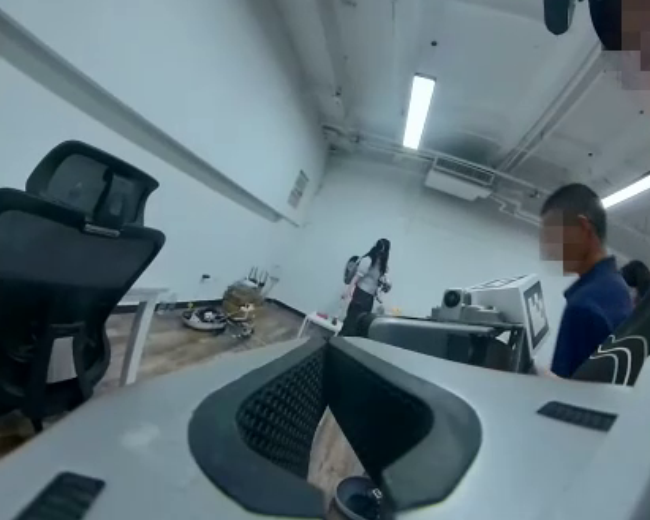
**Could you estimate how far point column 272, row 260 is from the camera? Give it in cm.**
383.1 cm.

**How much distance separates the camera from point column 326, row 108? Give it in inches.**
I'd say 115.1 in.

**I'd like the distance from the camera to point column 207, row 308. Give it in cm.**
That's 239.4 cm.

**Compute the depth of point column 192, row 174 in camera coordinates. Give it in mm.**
About 1729 mm from the camera.

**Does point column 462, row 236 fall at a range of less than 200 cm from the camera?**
No

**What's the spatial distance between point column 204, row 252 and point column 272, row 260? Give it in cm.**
Looks like 155.9 cm.

